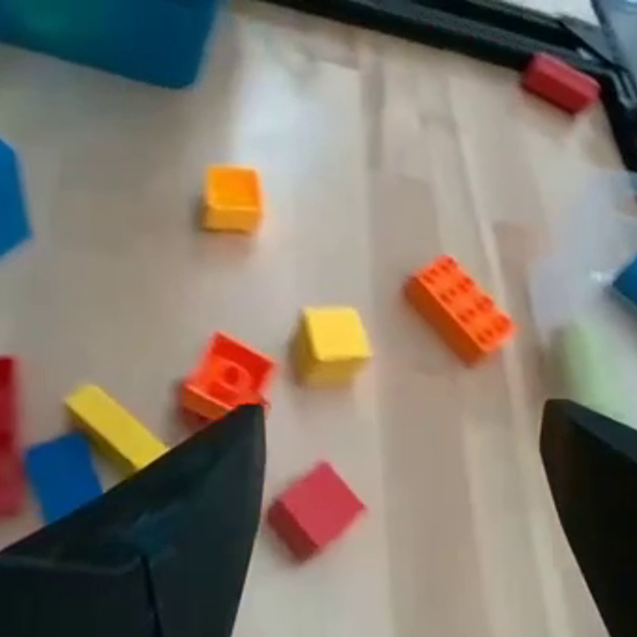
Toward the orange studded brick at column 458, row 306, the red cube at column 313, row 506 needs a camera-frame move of 0.081 m right, 0.093 m up and 0.098 m forward.
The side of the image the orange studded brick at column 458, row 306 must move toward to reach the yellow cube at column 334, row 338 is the left.
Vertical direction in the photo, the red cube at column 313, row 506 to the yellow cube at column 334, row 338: up.
